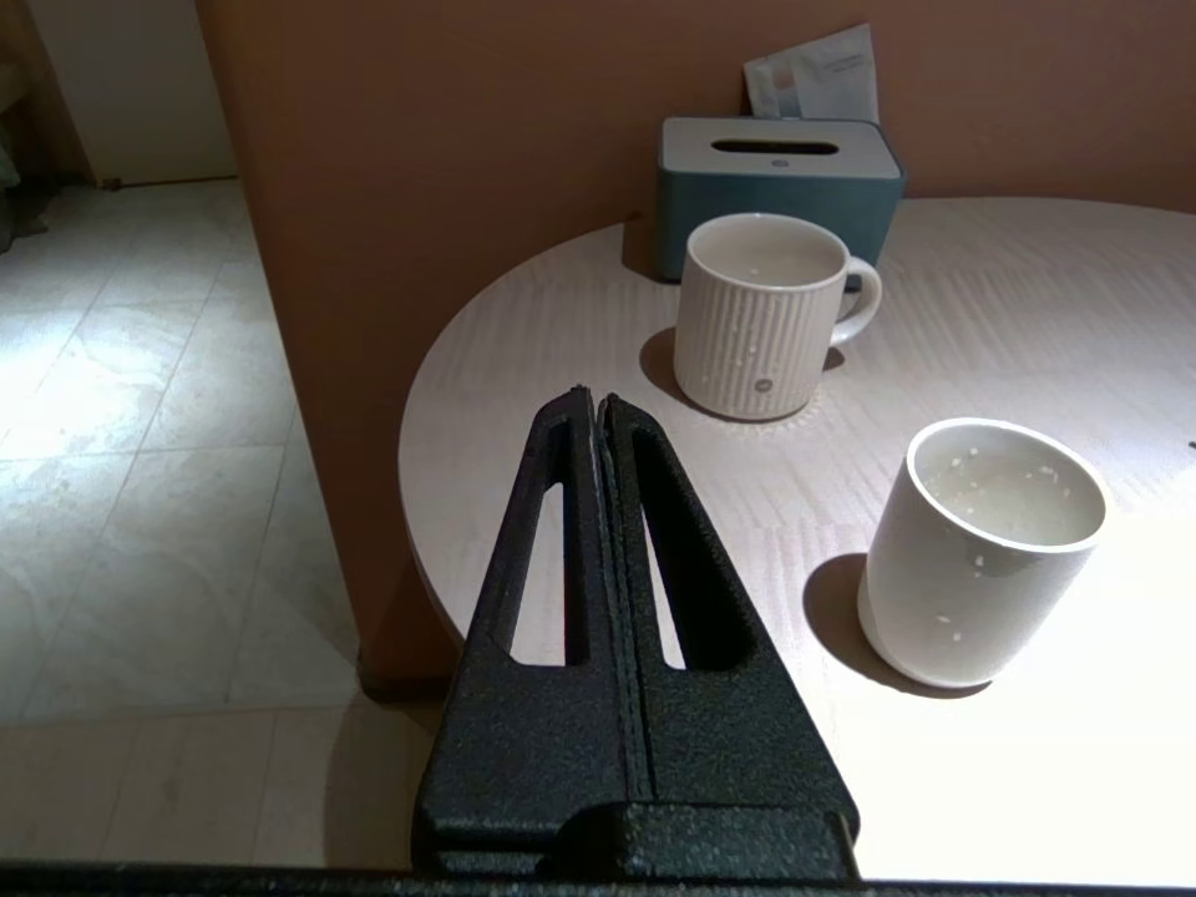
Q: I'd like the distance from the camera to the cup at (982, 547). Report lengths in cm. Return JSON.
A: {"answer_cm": 29.4}
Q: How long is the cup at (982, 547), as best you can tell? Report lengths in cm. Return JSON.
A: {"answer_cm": 11.8}
